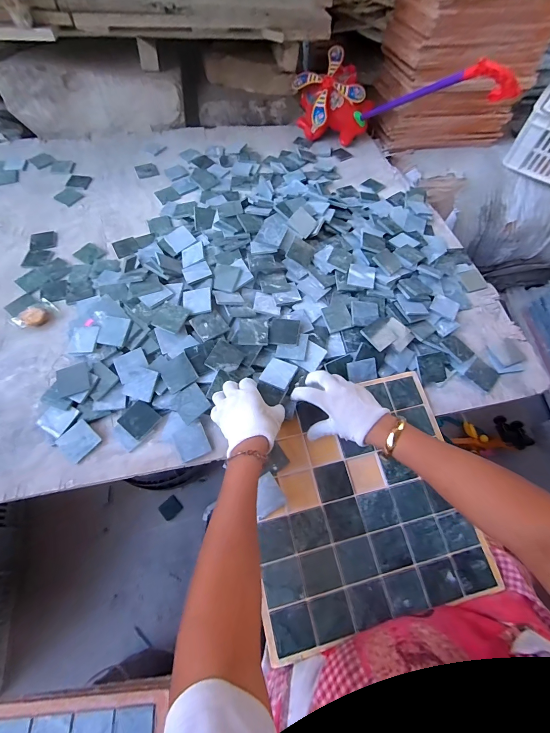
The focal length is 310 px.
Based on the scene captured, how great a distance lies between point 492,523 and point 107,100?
4.197ft

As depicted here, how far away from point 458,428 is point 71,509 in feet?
3.988

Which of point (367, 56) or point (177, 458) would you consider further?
point (367, 56)

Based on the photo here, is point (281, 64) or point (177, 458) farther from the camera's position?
point (281, 64)

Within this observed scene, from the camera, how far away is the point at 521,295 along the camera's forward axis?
1209mm

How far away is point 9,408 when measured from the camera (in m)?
0.521

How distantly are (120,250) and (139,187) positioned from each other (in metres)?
0.227

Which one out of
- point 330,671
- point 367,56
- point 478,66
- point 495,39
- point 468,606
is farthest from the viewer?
point 367,56

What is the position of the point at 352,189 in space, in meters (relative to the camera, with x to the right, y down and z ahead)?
(0.201, -0.461, 0.811)

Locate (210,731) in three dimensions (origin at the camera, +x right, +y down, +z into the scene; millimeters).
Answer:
(-45, 255, 218)

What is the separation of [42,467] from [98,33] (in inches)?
40.40

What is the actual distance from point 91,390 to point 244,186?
63.1 centimetres

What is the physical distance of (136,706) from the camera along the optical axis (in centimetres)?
40.4

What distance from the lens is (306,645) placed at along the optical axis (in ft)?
1.288

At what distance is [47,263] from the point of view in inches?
26.31

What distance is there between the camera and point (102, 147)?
0.879 meters

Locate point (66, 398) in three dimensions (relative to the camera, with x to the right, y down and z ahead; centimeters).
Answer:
(-33.9, 5.2, 50.7)

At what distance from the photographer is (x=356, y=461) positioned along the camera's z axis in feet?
1.576

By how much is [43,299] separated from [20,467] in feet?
1.077

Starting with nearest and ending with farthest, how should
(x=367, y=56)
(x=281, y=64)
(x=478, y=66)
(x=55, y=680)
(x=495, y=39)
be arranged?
(x=478, y=66), (x=55, y=680), (x=495, y=39), (x=281, y=64), (x=367, y=56)

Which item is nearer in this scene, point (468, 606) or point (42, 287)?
point (468, 606)

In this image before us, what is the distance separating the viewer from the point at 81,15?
73.1cm

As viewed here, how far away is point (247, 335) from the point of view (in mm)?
528
